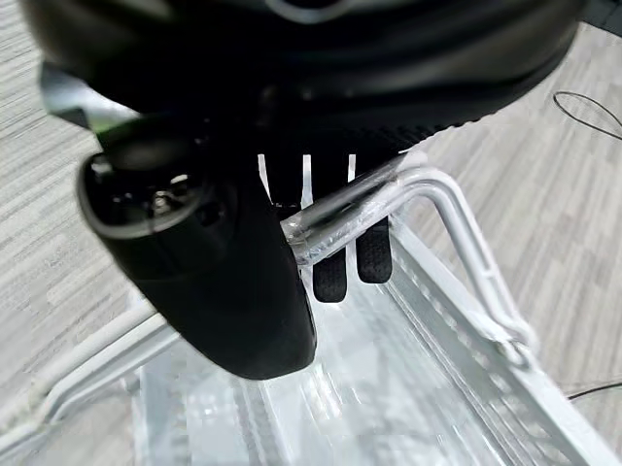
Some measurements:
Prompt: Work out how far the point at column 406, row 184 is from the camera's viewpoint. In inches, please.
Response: 4.4 in

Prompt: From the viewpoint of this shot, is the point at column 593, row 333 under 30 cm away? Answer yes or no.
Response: no

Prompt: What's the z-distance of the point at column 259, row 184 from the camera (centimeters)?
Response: 6.0 cm

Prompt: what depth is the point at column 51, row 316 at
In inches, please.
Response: 25.7 in

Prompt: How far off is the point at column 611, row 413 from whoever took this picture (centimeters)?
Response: 59.6 cm

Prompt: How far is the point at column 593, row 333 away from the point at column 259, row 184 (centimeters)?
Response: 93.9 cm

